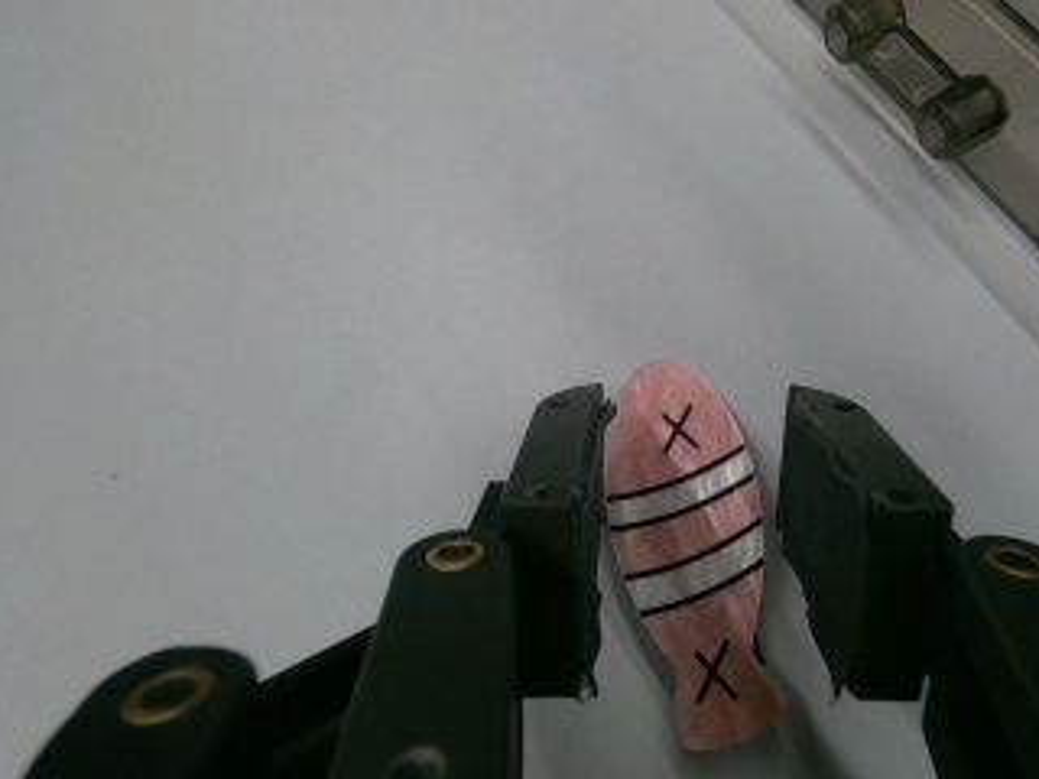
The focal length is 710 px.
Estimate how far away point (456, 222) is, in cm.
13.1
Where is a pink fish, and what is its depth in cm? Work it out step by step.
Location: (683, 494)
Opposite edges: (620, 563), (762, 547)
Size in pixels = sqrt((762 - 620)^2 + (563 - 547)^2) = 143 px
Actual size ≈ 2.2 cm
Depth = focal length * actual size / size in pixels = 710 * 2.2 / 143 = 10.9 cm
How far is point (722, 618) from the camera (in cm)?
10.4
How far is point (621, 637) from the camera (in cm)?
10.6
